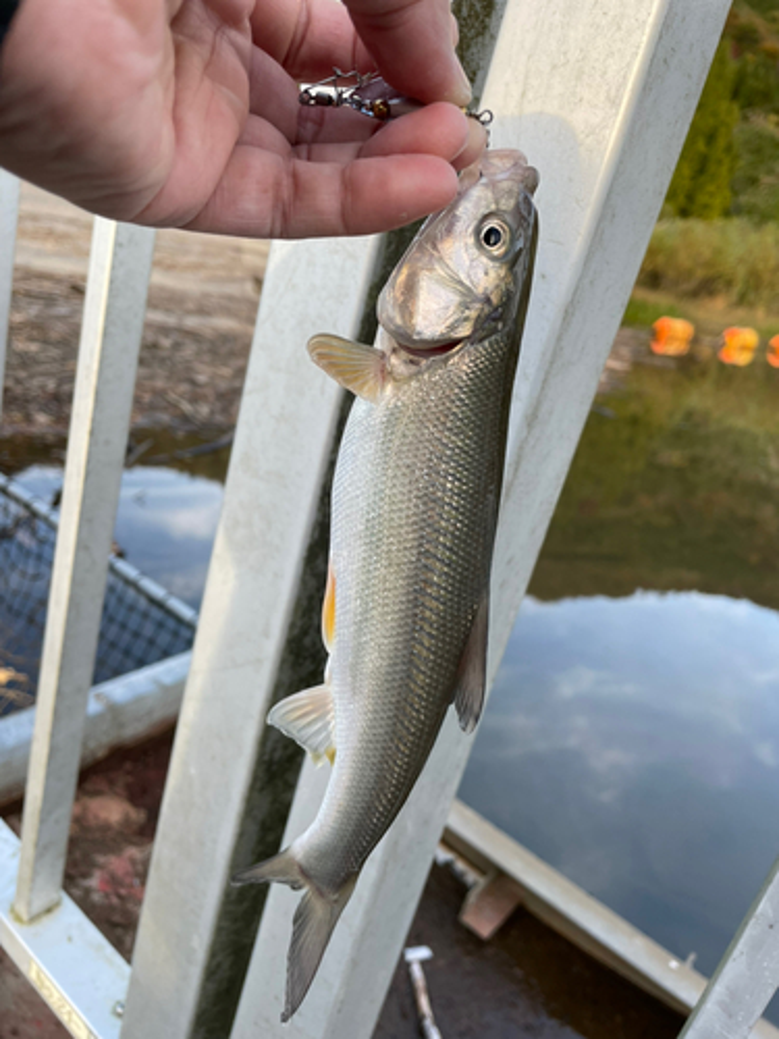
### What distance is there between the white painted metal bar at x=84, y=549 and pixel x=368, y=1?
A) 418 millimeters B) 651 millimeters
A

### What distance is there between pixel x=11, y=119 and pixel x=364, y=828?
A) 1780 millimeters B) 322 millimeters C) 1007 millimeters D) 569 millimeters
B

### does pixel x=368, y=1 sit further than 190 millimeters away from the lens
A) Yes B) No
A

